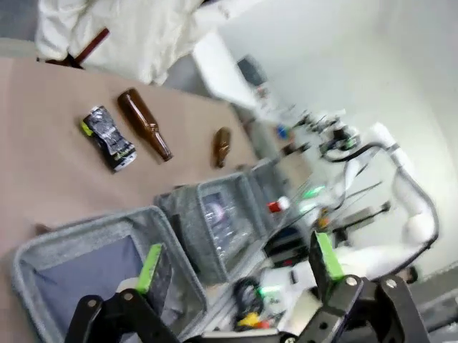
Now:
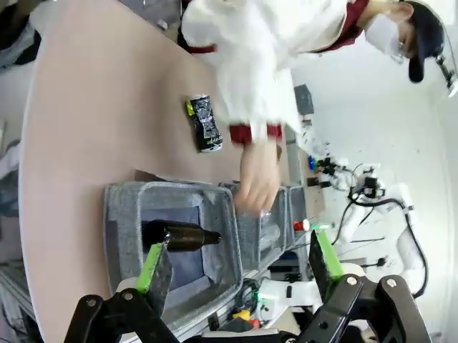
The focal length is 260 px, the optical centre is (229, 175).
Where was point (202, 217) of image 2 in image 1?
[138, 245]
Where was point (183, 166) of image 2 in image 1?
[97, 195]
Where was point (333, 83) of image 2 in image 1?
[278, 45]
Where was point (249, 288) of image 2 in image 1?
[249, 287]
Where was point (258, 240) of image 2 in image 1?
[216, 249]
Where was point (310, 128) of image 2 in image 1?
[270, 97]
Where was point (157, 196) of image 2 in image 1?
[68, 244]
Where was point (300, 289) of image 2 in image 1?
[305, 271]
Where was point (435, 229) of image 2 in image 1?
[429, 154]
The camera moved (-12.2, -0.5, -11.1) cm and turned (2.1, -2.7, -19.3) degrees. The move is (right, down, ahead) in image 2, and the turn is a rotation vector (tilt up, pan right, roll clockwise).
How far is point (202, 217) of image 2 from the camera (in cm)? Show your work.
Same point in image 1: (138, 245)
Lens distortion: too large to triangulate
Estimated depth ≈ 56.5 cm
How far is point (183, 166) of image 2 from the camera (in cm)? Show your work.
Same point in image 1: (97, 195)
Lens distortion: too large to triangulate
Estimated depth ≈ 54.6 cm
